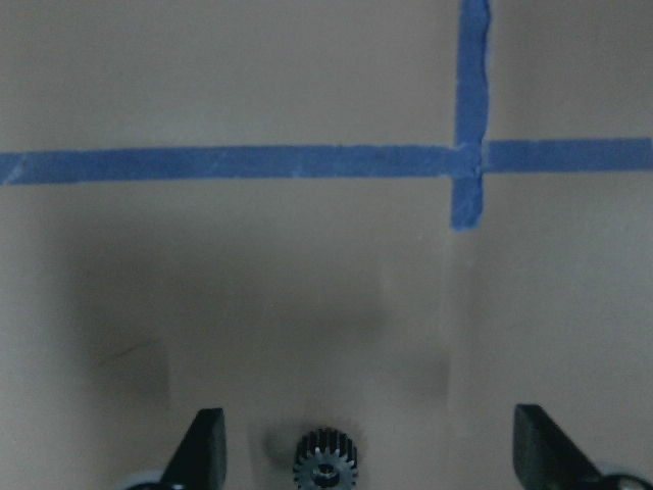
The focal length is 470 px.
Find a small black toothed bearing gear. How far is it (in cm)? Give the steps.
Location: (324, 458)
Edge pixels: (295, 459), (356, 459)
Apparent size = 356 - 295 = 61 px
Real size ≈ 2.2 cm
Depth = focal length · real size / apparent size = 470 · 2.2 / 61 = 17.0 cm
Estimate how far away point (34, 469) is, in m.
0.17
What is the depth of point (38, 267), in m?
0.15
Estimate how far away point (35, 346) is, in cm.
15.7
